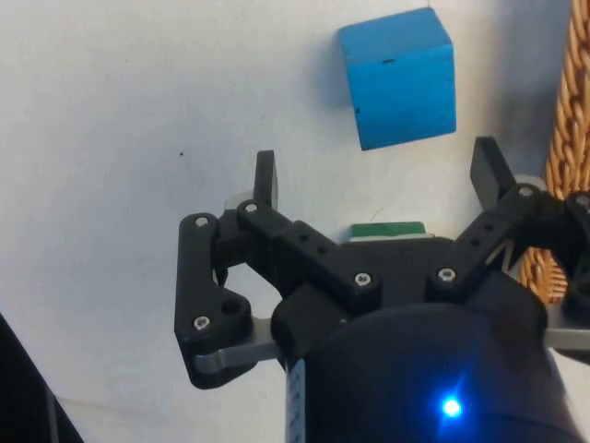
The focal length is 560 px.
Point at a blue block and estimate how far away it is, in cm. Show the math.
Pixel: (397, 79)
Endpoints: (348, 88), (455, 67)
Span in pixels = √((455 - 348)² + (88 - 67)²) = 109 px
Real span ≈ 5.1 cm
Depth = focal length · real span / span in pixels = 560 · 5.1 / 109 = 26.2 cm
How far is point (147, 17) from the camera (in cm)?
30.0
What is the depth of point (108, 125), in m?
0.34
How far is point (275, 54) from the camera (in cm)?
31.5
